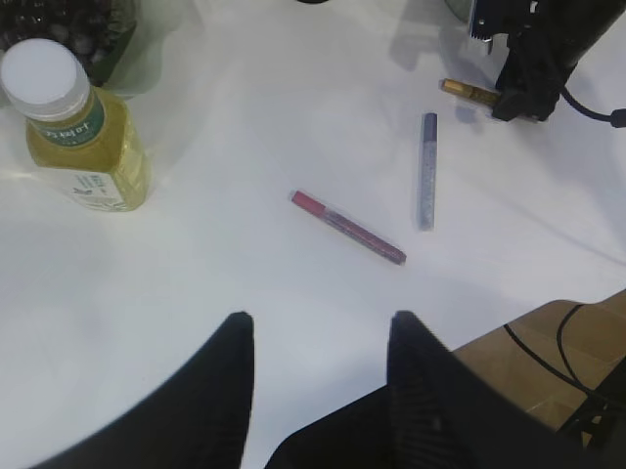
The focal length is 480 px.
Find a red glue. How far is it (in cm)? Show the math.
Position in the image: (347, 228)
Edges: (291, 193), (405, 262)
Apparent size = √((405 − 291)² + (262 − 193)²) = 133 px
Real size ≈ 13.4 cm
Distance from the camera = focal length × real size ÷ apparent size = 480 × 13.4 ÷ 133 = 48.4 cm
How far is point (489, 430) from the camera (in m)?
0.070
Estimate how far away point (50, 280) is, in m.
0.421
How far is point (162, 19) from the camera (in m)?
0.446
